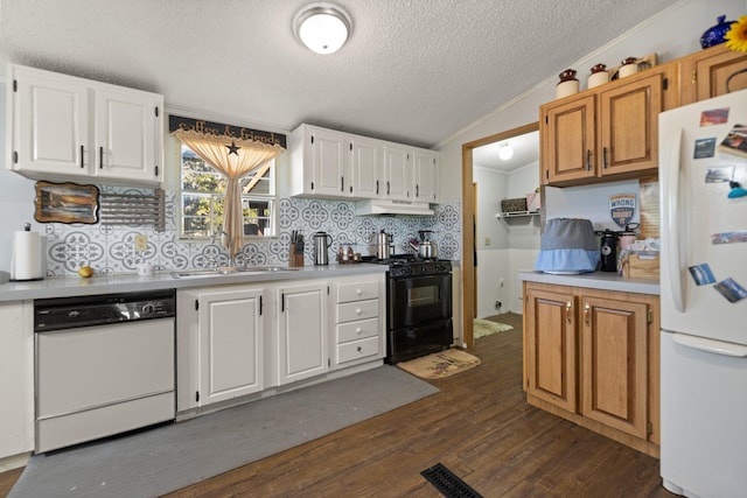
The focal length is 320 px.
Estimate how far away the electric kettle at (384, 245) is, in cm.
357.4
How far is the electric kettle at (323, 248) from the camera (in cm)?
327.3
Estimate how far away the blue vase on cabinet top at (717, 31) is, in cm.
177.5
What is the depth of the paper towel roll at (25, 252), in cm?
202.7
